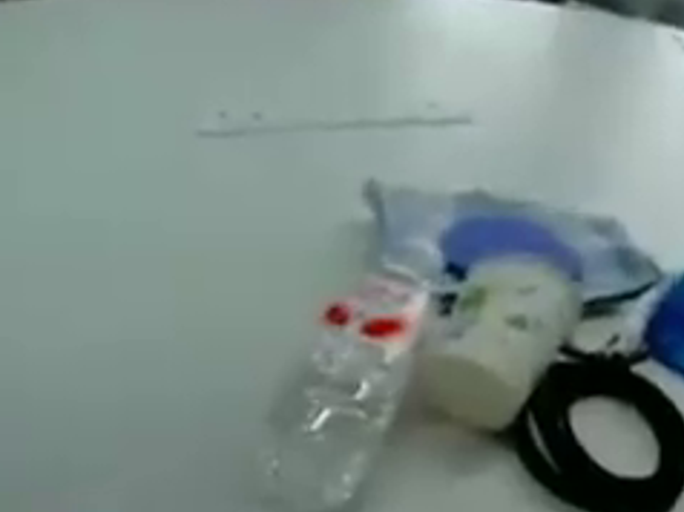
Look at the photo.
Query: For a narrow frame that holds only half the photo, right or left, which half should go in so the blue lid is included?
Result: right
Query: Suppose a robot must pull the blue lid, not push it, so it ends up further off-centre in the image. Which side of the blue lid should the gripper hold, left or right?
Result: right
